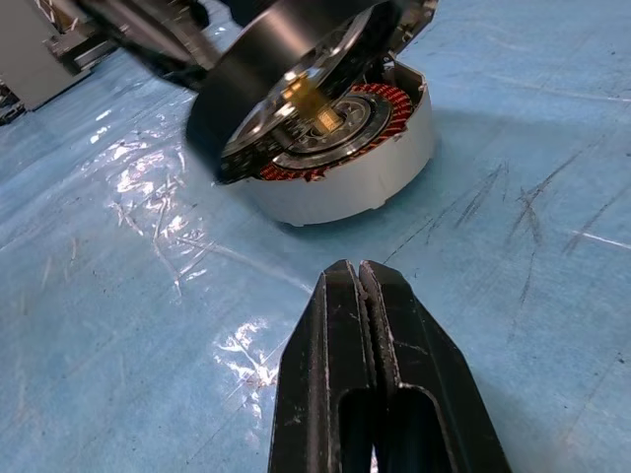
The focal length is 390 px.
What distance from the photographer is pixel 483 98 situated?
19.7 cm

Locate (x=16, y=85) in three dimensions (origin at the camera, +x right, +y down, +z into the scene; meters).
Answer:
(-0.466, -0.241, 0.605)

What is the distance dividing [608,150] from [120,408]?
0.21m

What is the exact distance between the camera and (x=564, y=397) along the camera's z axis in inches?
3.87

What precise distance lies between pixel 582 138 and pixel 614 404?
10.7cm

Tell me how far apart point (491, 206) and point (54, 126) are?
0.55 metres

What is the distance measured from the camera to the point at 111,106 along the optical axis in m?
0.46

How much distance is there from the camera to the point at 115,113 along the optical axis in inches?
17.02

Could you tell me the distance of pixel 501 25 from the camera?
24.0 cm

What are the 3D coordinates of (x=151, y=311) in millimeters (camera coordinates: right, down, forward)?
(-75, 35, 181)

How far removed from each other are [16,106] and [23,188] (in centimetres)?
36.5

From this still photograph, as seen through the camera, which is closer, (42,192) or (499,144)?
(499,144)

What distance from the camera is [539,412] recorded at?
0.10m

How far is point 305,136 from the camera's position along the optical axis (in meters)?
0.17

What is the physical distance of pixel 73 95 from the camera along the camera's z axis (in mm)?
591

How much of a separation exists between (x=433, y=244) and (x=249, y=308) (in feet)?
0.25

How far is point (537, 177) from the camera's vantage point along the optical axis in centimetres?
14.9

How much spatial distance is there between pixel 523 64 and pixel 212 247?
0.622ft

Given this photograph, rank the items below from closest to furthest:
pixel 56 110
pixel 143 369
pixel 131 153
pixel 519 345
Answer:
pixel 519 345 < pixel 143 369 < pixel 131 153 < pixel 56 110

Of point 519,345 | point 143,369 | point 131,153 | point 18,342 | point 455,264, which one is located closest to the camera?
point 519,345

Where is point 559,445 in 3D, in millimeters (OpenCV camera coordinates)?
(59, 50, 92)

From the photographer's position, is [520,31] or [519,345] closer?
[519,345]

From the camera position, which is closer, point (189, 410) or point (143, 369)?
point (189, 410)
